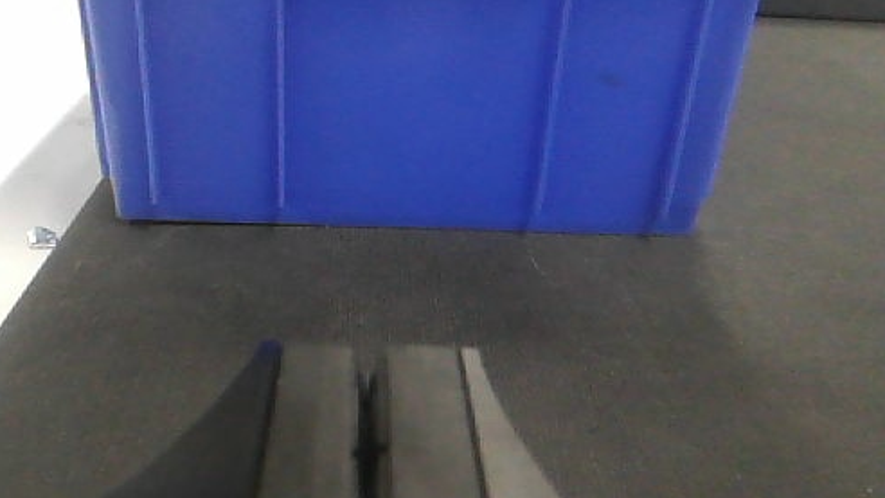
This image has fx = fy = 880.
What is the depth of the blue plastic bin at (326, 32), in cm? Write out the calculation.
Physical span ≈ 31.9 cm
Opposite edges: (85, 26), (745, 44)
Span in the image = √((745 − 85)² + (44 − 26)²) = 660 px
Distance = focal length × physical span ÷ span in the image = 880 × 31.9 ÷ 660 = 42.5 cm
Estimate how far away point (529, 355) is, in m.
0.374
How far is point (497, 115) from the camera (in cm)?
44.3
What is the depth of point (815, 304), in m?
0.424
